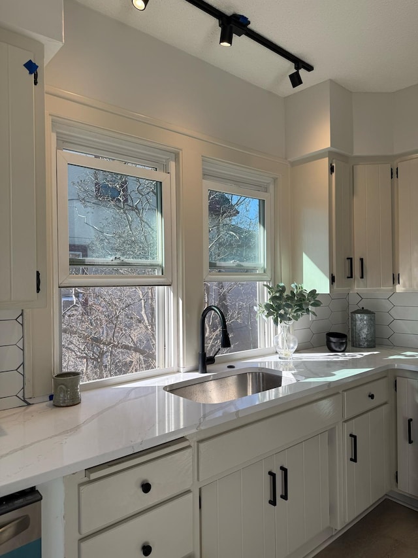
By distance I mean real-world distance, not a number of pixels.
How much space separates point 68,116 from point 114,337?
3.46ft

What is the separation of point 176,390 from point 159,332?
0.35 meters

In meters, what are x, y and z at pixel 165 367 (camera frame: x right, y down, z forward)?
(-0.24, 0.48, 2.26)

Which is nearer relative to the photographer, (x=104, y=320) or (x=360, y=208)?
(x=104, y=320)

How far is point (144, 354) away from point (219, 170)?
46.9 inches

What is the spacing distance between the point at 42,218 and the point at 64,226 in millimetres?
375

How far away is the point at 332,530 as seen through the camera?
7.34 ft

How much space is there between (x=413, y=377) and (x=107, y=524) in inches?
76.0

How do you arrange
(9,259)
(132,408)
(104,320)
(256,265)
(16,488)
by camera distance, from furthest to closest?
(256,265) > (104,320) > (132,408) > (9,259) > (16,488)

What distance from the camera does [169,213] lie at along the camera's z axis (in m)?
2.25

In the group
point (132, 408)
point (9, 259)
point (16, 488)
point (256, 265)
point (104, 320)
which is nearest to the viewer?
point (16, 488)

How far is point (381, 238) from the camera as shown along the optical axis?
9.30 ft

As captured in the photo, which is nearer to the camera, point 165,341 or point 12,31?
point 12,31

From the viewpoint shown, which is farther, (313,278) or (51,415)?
(313,278)

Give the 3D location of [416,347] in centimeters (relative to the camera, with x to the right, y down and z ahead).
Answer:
(151, 50, 300)

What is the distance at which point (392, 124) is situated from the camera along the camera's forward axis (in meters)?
2.86

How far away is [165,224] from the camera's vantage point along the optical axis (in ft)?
7.34

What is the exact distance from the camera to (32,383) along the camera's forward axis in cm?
173

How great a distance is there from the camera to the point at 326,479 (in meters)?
2.12

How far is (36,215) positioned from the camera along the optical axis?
1.47 meters

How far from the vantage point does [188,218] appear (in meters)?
2.28

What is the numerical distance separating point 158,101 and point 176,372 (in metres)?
1.45

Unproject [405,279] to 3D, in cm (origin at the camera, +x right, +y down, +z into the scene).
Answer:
(134, 0, 280)
